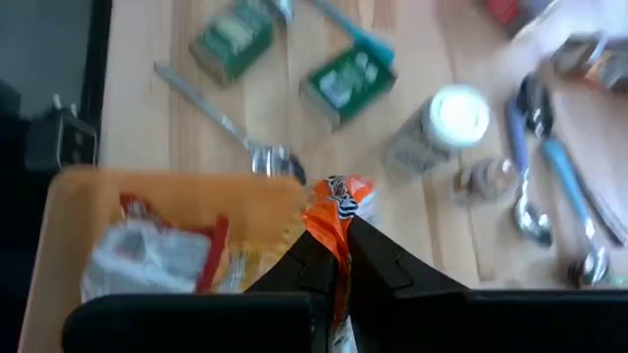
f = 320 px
### In the picture, would the white-lidded spice jar at pixel (445, 126) be moved right or left to get to the green spice tin at pixel (343, 86)?
left

### Quick check: is the white-lidded spice jar at pixel (445, 126) more than 0.73 in wide?
Yes

